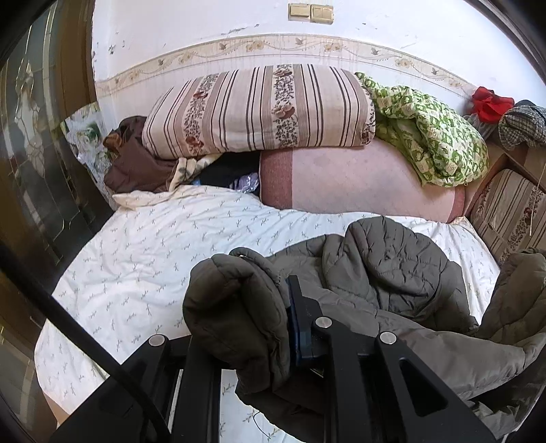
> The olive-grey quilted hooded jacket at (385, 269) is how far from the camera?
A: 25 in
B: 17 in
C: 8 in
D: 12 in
D
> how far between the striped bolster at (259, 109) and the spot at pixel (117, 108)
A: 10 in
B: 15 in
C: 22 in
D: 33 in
D
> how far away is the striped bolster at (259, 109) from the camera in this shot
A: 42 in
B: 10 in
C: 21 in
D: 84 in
C
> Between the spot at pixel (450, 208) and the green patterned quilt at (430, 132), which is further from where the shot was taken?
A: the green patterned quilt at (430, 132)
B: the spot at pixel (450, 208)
B
